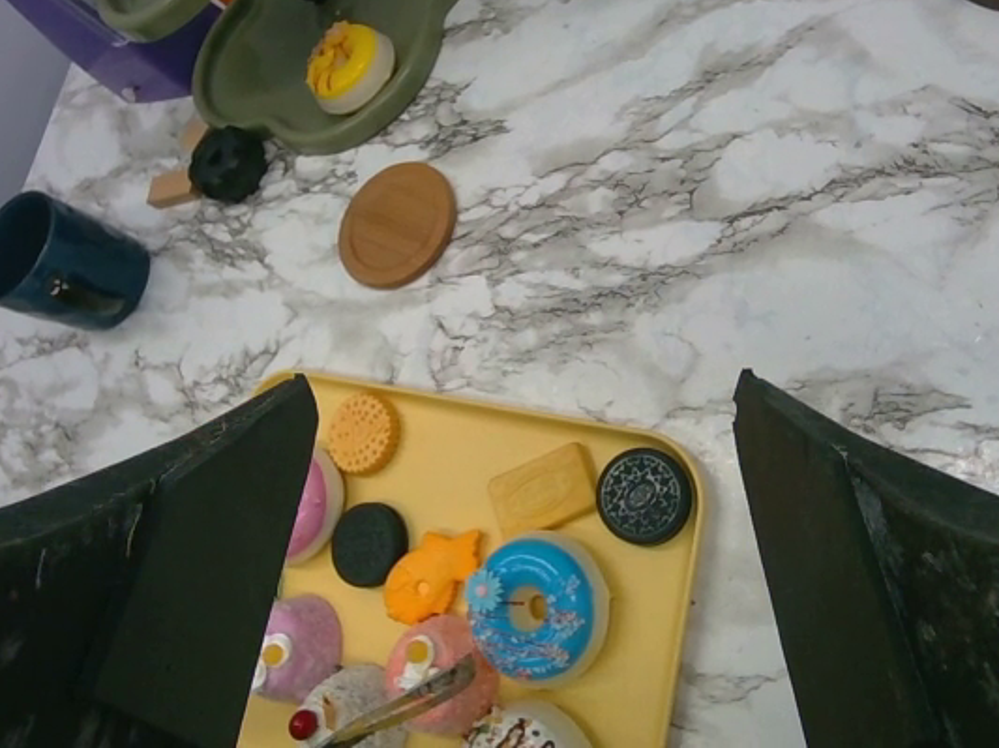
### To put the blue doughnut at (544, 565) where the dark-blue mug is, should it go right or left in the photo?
Left

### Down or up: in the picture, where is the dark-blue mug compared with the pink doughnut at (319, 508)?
Up

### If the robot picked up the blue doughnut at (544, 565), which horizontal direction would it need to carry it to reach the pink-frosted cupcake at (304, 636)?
Left

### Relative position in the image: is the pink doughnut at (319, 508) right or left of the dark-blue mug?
Right

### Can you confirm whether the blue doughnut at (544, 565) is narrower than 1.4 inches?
No

